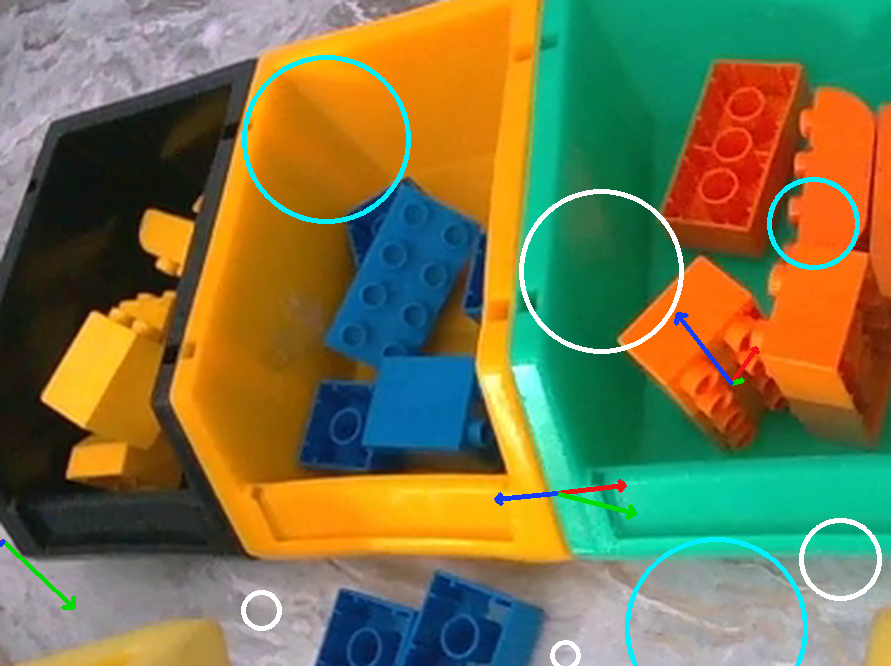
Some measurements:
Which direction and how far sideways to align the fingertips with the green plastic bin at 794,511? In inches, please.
2.5 inches right
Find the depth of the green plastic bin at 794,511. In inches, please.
~9.2 inches
